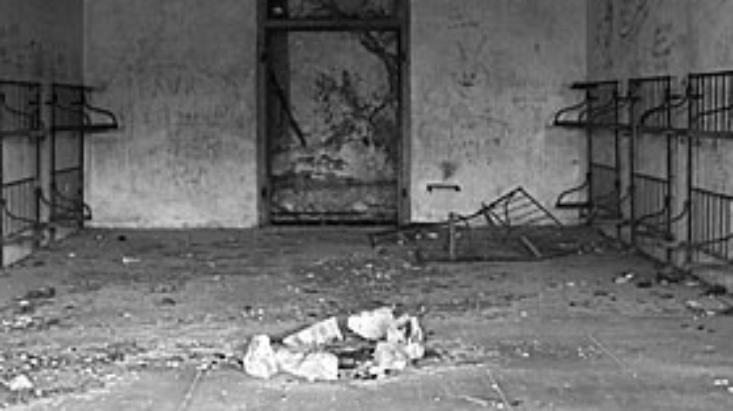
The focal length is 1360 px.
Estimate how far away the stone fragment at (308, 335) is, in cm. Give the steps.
Endpoints: (283, 345), (341, 324)
Physical span ~ 35.4 cm
Span in pixels = sqrt((341 - 283)**2 + (345 - 324)**2) = 62 px
Depth = focal length * physical span / span in pixels = 1360 * 35.4 / 62 = 776.5 cm
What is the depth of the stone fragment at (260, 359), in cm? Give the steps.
Endpoints: (261, 333), (261, 379)
Physical span ~ 24.5 cm
Span in pixels = 379 - 333 = 46 px
Depth = focal length * physical span / span in pixels = 1360 * 24.5 / 46 = 724.3 cm
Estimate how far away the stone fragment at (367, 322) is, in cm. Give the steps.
Endpoints: (345, 324), (393, 324)
Physical span ~ 28.4 cm
Span in pixels = 393 - 345 = 48 px
Depth = focal length * physical span / span in pixels = 1360 * 28.4 / 48 = 804.7 cm
